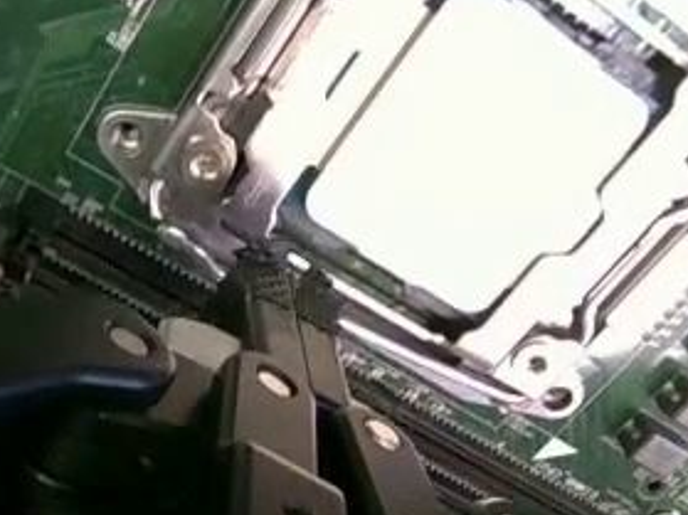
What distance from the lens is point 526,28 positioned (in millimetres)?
153

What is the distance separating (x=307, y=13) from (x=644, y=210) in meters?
0.064

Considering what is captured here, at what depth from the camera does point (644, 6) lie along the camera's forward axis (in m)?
0.160

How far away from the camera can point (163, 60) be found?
0.511 feet

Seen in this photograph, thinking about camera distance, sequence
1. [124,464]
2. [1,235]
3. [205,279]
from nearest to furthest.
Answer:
[124,464], [1,235], [205,279]

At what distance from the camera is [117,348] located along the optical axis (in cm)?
10.7

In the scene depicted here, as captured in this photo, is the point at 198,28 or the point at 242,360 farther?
the point at 198,28

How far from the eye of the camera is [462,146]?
0.159m

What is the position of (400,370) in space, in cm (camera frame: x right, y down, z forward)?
(1.0, 2.1, 18.4)

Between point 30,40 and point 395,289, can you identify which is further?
point 395,289

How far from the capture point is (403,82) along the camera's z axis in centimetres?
15.4

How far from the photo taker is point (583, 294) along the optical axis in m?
0.176

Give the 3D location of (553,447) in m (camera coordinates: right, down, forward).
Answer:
(0.040, 0.037, 0.196)

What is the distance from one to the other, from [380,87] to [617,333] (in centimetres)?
6.7

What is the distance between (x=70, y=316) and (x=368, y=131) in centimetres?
6.5

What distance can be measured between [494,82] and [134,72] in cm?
5.5

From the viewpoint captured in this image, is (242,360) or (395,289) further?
(395,289)

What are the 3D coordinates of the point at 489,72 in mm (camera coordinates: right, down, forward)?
(21, -27, 155)

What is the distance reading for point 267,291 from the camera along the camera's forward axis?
147 mm

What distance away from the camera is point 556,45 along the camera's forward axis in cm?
15.4

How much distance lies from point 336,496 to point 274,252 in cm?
7.3

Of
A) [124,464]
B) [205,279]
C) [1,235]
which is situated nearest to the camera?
[124,464]

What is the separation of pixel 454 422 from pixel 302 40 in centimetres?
8.0
